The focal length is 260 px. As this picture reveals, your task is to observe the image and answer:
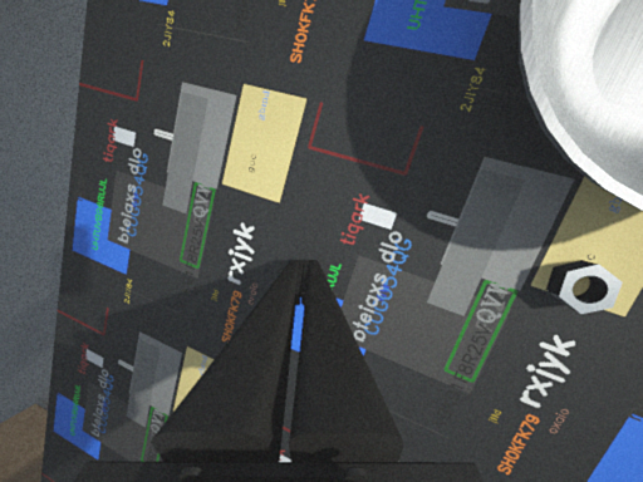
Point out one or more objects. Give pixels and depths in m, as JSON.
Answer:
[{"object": "nut", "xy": [595, 291], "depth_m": 0.112}]

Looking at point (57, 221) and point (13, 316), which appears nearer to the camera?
point (57, 221)

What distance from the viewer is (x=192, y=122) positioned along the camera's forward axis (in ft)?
0.509

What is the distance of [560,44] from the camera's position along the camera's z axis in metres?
0.102

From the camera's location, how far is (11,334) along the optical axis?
1277 millimetres

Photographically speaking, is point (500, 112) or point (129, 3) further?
point (129, 3)

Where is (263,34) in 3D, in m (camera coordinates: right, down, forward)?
(-0.031, -0.111, 0.138)

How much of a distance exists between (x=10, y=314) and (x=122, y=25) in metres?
1.851

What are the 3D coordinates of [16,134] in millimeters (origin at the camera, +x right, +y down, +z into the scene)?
(-1302, -454, 1096)

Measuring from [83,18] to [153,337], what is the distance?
1.384 m

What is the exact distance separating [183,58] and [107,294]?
171 mm

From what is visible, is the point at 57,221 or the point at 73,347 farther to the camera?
the point at 57,221

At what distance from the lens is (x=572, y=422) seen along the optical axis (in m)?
0.125

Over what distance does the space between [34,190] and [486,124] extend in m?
1.661

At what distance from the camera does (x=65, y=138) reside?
1031mm

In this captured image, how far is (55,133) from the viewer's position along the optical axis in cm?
104.1

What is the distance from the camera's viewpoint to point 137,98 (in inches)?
6.41

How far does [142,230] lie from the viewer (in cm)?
17.5
